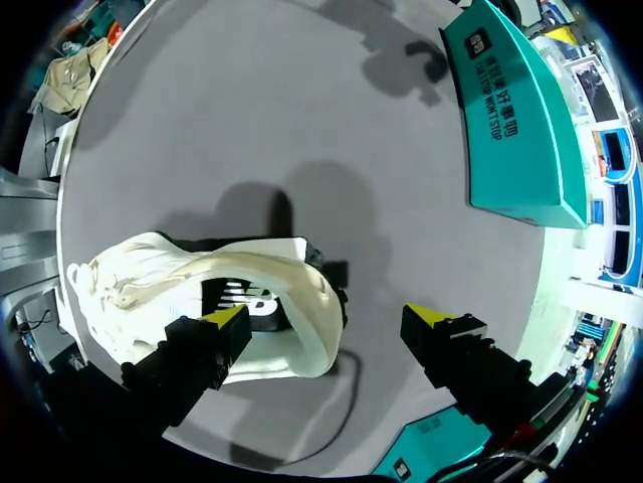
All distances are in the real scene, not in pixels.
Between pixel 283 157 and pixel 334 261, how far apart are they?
11.2cm

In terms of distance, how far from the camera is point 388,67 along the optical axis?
210 millimetres

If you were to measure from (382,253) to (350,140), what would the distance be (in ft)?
0.400

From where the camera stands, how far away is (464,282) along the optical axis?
246mm

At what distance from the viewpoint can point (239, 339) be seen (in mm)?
90

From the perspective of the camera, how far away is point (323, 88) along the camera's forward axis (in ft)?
0.644

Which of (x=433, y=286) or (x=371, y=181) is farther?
(x=433, y=286)

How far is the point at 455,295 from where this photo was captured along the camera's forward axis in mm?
243

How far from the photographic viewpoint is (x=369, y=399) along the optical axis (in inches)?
8.95

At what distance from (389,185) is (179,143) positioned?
22.9cm

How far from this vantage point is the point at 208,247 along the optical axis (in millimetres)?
183

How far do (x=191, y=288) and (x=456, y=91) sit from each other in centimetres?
40.2

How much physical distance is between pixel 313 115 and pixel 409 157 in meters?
0.115

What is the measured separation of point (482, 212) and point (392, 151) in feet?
0.554

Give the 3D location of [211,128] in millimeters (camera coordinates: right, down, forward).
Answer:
(-117, -106, 176)

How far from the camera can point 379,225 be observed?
0.706 ft

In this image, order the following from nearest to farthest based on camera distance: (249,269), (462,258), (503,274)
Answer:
(249,269) → (462,258) → (503,274)

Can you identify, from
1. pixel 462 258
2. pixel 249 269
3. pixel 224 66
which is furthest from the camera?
pixel 462 258

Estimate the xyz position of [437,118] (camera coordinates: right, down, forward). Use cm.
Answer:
(14.8, -15.1, 22.7)

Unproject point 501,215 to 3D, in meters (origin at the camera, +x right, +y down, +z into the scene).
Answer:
(0.285, -0.026, 0.260)

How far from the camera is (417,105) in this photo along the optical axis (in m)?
0.220

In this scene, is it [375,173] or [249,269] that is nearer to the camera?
[249,269]

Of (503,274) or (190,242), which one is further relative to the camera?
(503,274)
